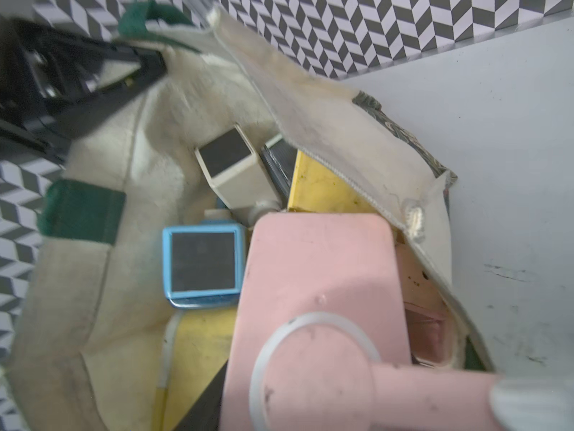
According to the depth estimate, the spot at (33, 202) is 422 mm from the camera.
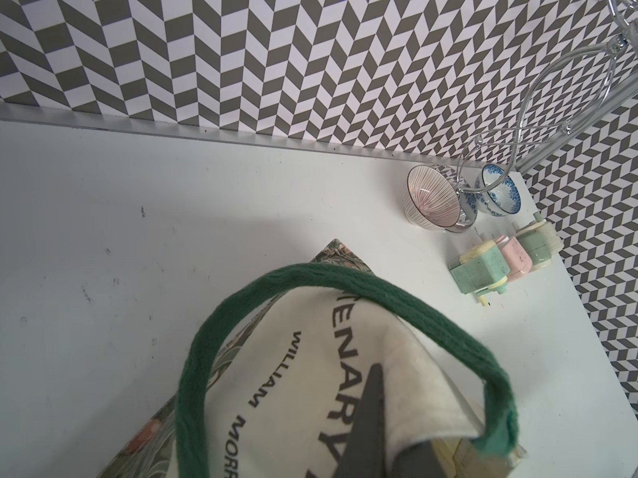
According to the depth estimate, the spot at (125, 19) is 305 mm from the camera.
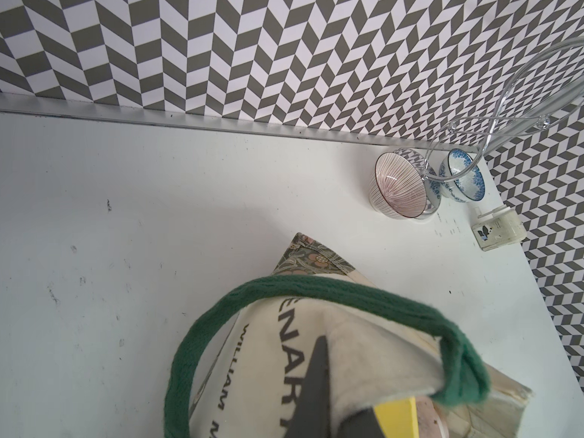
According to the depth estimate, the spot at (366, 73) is 414 mm from the camera.
